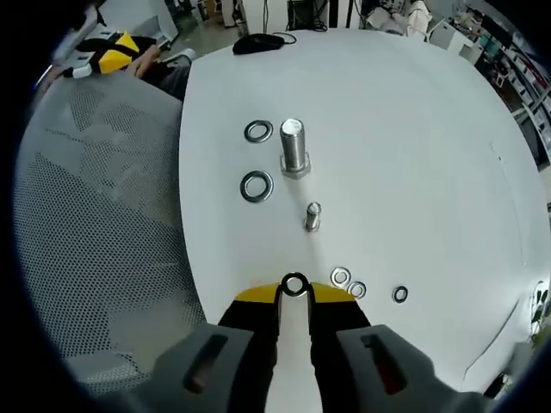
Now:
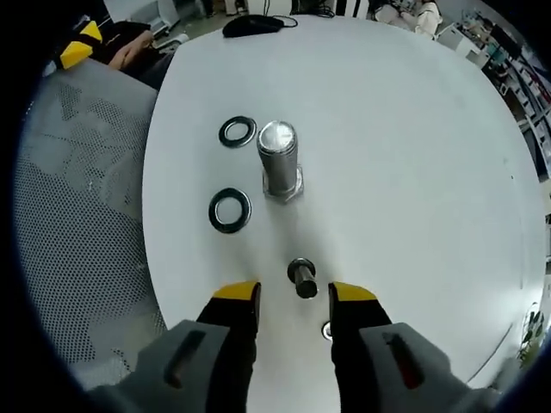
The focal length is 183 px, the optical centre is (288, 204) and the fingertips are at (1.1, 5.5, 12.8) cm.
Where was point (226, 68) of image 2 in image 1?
[241, 81]
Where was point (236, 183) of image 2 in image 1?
[260, 167]
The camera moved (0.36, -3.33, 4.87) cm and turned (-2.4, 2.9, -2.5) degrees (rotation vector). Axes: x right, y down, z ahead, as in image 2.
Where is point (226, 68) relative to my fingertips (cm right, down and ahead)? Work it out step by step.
Match in image 1: (241, 81)
Lens distortion: too large to triangulate
Depth ≈ 18.3 cm
Right of the camera ≈ -8.3 cm
Down from the camera ≈ -18.3 cm
From the fingertips = (right, down, depth) − fingertips = (-8.3, -18.3, 18.3) − (1.1, 5.5, 12.8) = (-9.4, -23.8, 5.5) cm
Between the fingers? no
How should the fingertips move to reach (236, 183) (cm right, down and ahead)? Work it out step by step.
Match in image 1: (260, 167)
Lens distortion: small
With the camera's turn undone = (260, 167) rotated by (2.4, -2.9, 2.5) degrees = (252, 157)
Shift in y = 157 − 183 = -26 px
Pixels from centre = 157 − 204 = -47 px
Depth = (focal length × move down − pixels from centre × move ahead) / shift = (183 × (-3.33) − (-47) × 4.87) / (-26) = (-609.39 − (-228.89)) / (-26) = -380.5 / (-26) = 14.6 cm
Right of the camera ≈ -4.3 cm
Down from the camera ≈ -1.8 cm
From the fingertips = (right, down, depth) − fingertips = (-4.3, -1.8, 14.6) − (1.1, 5.5, 12.8) = (-5.4, -7.3, 1.8) cm
Between the fingers? no
